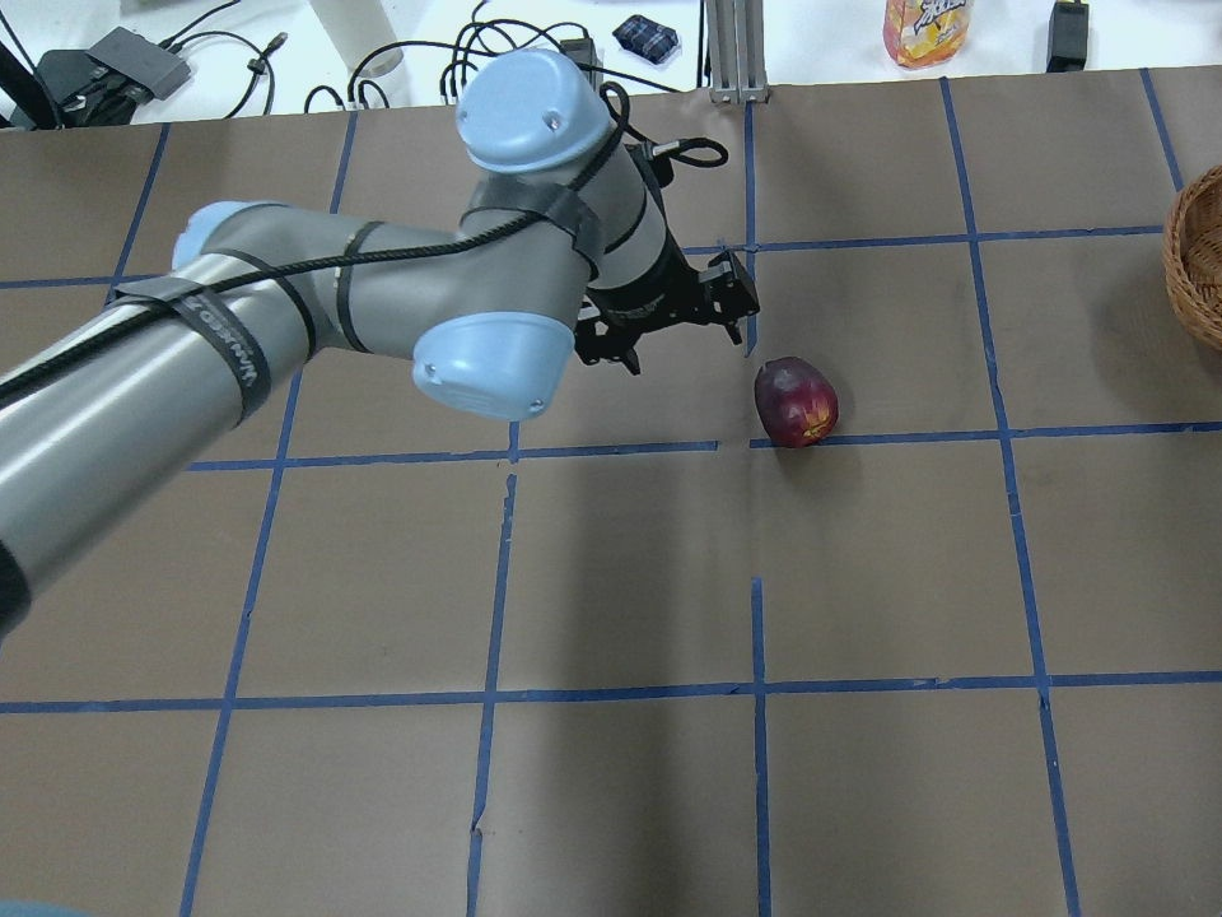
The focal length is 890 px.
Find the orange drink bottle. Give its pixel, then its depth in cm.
(915, 35), 114.3 cm
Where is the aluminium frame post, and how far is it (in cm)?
(736, 54), 100.1 cm
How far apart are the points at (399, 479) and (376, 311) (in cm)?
45.8
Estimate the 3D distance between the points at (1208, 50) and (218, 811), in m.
1.41
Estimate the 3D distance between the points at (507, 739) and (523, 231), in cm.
48.7
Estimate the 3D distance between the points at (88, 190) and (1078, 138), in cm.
118.5
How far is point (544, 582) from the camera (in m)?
0.84
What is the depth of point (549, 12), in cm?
127.2
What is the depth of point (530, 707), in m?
0.79
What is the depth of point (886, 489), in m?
0.86
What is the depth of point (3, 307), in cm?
100.4
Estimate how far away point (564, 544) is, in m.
0.85
